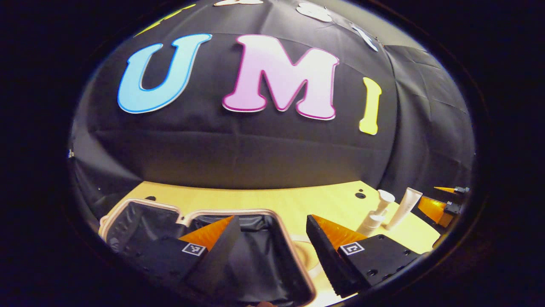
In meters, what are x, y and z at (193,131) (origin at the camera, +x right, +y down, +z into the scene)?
(-0.227, -0.078, 0.343)

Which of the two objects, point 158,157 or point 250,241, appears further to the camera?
point 158,157

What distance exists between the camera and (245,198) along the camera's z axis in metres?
0.452

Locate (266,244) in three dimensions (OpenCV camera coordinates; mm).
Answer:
(-13, 238, 256)

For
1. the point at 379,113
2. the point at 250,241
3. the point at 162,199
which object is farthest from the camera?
the point at 379,113

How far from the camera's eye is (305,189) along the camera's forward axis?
1.770ft

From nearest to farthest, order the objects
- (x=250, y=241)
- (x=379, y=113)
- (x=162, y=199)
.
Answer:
(x=250, y=241) < (x=162, y=199) < (x=379, y=113)

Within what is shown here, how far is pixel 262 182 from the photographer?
48.0 centimetres

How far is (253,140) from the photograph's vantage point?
1.307ft

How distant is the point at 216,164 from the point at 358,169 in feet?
2.107

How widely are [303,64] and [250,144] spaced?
34.9 cm

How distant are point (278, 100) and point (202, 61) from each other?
26.7 cm

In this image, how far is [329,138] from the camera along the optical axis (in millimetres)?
465

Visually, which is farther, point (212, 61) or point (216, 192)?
point (216, 192)

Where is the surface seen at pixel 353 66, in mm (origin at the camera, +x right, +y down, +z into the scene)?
(349, -434, 385)

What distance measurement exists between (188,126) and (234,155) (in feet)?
0.568

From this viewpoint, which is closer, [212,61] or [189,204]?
[212,61]

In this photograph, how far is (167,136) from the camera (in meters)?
0.329

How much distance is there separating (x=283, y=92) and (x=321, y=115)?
0.156 meters

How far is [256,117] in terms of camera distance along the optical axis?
1.230 feet

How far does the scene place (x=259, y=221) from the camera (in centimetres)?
30.3

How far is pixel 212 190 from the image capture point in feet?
1.527

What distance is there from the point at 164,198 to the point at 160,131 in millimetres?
269
